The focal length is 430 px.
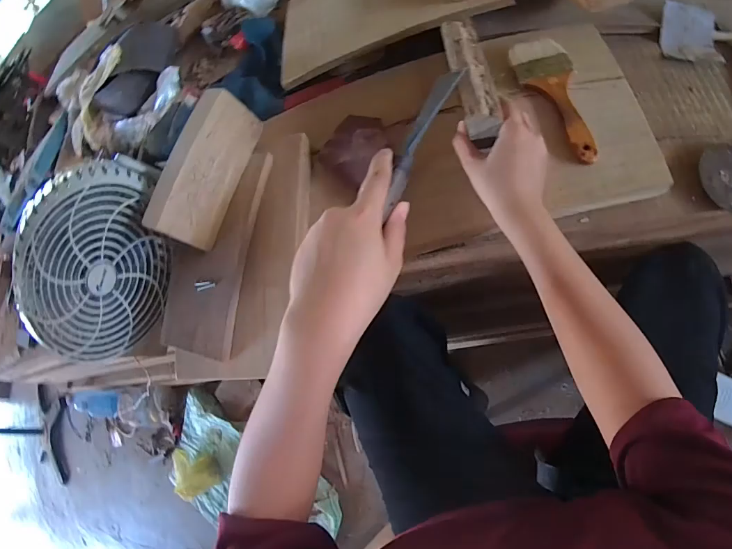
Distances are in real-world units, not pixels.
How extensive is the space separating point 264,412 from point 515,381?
821mm

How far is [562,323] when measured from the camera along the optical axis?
341 mm

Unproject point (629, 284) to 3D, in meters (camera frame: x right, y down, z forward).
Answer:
(0.367, 0.007, 0.521)

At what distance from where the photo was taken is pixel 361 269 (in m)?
0.306

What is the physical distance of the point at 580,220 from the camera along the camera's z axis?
0.434 meters

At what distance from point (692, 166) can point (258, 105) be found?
1.982 ft

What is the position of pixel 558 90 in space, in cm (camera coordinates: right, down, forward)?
(20.6, -22.1, 42.7)

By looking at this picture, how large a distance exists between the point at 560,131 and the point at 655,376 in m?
0.283

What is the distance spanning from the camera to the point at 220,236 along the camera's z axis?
1.657 ft

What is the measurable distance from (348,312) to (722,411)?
3.162ft

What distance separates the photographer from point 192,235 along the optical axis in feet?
1.558

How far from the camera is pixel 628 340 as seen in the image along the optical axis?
11.76 inches

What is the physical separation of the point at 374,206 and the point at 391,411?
0.963ft

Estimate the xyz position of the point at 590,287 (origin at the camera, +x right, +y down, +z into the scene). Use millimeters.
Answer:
(191, 8, 332)

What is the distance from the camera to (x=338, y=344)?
300mm

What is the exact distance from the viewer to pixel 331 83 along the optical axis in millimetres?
618

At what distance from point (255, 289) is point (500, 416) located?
2.546ft

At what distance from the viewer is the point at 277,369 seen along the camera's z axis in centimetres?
30.9
